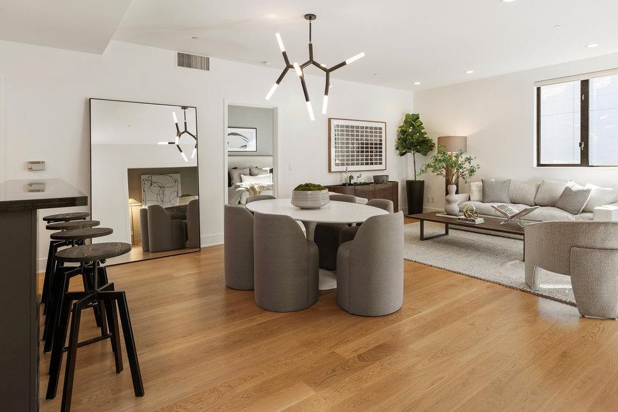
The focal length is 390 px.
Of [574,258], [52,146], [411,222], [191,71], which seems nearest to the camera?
[574,258]

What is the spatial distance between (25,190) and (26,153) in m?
3.01

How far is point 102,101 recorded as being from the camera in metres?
4.53

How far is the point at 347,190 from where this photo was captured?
644 cm

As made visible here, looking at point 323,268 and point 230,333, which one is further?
point 323,268

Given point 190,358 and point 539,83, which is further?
point 539,83

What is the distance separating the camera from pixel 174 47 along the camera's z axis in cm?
483

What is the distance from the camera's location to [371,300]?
2793 mm

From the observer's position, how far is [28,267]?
136 cm

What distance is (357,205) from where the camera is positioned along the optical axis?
365cm

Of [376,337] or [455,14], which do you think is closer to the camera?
[376,337]

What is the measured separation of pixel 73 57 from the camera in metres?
4.40

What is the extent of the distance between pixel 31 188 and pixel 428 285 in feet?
9.68

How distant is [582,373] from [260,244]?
7.04 ft

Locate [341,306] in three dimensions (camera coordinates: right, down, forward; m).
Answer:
(0.26, 0.77, 2.98)

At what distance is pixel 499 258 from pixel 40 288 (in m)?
4.72

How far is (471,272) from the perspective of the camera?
3787 mm

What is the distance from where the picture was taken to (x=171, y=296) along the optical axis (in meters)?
3.41

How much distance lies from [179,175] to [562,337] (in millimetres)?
4372

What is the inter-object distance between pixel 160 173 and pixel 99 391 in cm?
327

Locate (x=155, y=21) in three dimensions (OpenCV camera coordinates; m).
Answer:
(-1.50, -1.82, 3.95)

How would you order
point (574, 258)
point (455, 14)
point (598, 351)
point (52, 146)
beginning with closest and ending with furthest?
point (598, 351) → point (574, 258) → point (455, 14) → point (52, 146)

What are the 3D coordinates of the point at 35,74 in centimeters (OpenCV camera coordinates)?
(-279, -135, 421)
